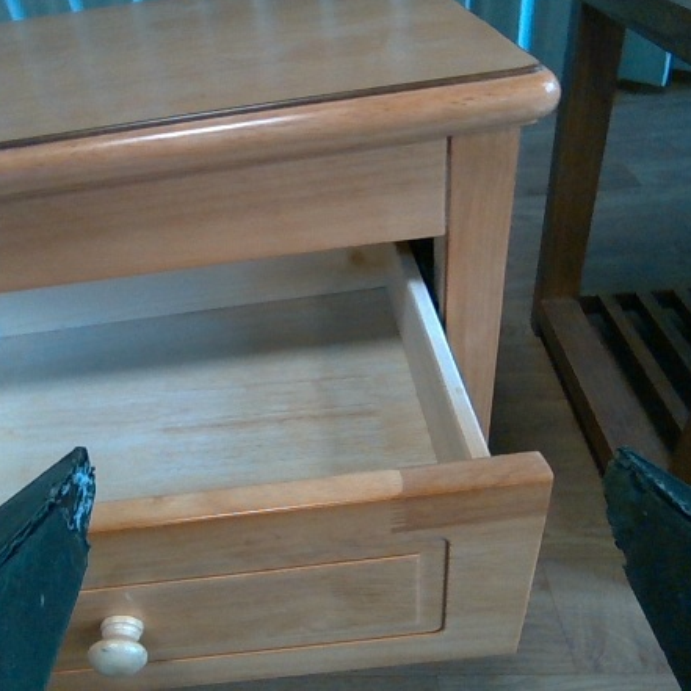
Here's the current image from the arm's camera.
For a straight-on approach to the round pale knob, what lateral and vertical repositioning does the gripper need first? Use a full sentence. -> Aligning the claw with the round pale knob in the gripper's own frame takes 7.8 cm to the left and 17.9 cm down.
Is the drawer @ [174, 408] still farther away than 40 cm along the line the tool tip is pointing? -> nope
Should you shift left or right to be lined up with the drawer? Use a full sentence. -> For alignment with the drawer, the direction of travel is left.
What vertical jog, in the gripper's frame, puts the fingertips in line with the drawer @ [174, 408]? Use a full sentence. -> In gripper coordinates, the vertical correction needed to align with the drawer @ [174, 408] is 19.9 cm down.
